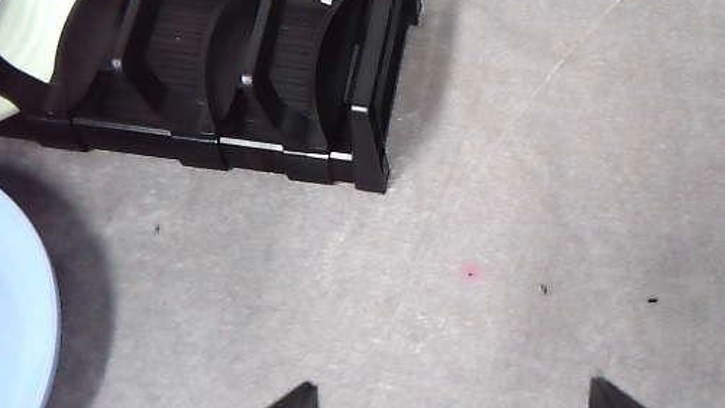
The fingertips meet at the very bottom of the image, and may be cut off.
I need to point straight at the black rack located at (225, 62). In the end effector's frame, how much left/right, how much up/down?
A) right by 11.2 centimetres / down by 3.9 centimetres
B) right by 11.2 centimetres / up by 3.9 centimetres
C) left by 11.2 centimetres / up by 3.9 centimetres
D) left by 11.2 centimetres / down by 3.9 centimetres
C

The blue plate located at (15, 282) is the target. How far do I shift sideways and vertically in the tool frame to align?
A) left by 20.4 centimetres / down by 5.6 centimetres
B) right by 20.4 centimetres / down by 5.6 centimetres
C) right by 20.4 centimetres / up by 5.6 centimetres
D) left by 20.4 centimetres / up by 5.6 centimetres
A

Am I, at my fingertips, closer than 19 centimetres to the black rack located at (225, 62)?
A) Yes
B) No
B

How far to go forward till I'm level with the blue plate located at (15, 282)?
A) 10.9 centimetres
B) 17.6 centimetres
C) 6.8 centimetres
B

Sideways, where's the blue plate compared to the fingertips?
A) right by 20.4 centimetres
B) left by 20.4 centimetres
B

